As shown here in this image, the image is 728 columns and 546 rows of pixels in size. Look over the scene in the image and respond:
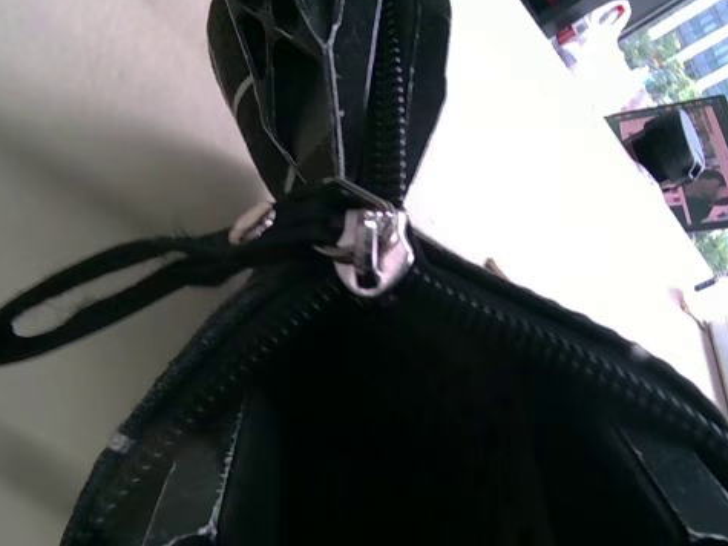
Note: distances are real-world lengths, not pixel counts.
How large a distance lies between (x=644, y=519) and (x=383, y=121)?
5.6cm

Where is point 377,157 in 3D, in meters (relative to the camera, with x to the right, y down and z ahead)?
(0.002, -0.015, 0.080)

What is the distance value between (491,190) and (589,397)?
0.290m

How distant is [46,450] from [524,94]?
0.443m

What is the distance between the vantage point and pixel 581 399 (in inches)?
2.75

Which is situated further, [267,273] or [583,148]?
[583,148]

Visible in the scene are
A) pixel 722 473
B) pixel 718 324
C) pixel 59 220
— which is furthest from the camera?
pixel 718 324

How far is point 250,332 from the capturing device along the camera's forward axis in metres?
0.072

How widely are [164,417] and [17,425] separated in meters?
0.066

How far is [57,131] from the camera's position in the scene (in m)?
0.154

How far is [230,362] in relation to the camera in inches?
2.77

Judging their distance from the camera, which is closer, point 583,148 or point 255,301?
point 255,301

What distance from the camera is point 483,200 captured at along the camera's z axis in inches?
13.17

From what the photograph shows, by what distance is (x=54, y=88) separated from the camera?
0.521ft

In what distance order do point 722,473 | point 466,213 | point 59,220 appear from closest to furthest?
point 722,473 < point 59,220 < point 466,213

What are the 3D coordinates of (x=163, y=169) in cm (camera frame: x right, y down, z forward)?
(-5.7, -2.9, 17.3)

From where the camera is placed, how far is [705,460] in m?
0.066

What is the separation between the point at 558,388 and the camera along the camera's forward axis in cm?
7.1

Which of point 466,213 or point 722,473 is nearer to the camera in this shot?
point 722,473

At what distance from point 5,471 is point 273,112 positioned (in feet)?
0.275

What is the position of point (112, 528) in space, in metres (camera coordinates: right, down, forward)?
(-0.026, 0.027, 0.061)

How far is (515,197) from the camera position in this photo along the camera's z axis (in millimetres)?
372

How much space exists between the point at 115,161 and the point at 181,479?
12.2 centimetres
